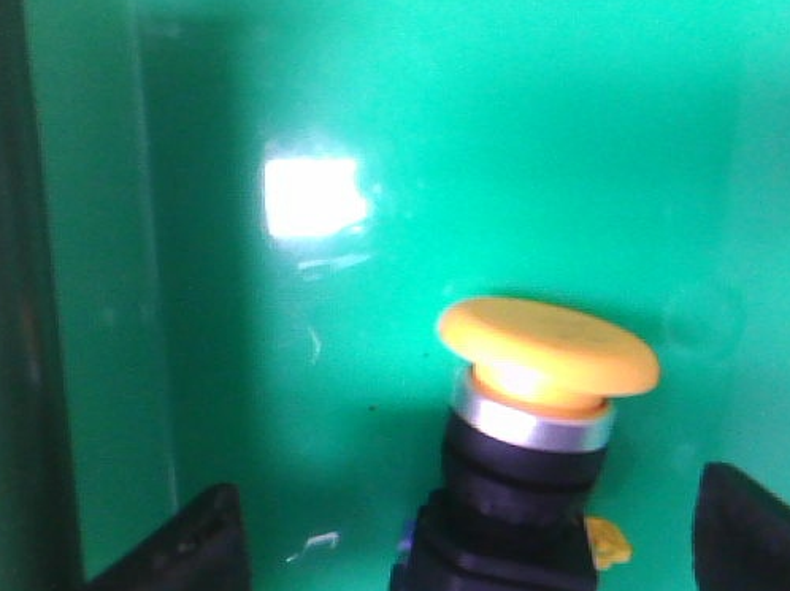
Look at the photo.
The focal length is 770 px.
Q1. Looking at the gripper, is the yellow cap near (543, 357) off to its left or its right?
A1. Right

Q2. In the wrist camera's image, what's the vertical gap between the yellow cap near (543, 357) and the gripper's pointing direction in mm?
A2. Up 24 millimeters

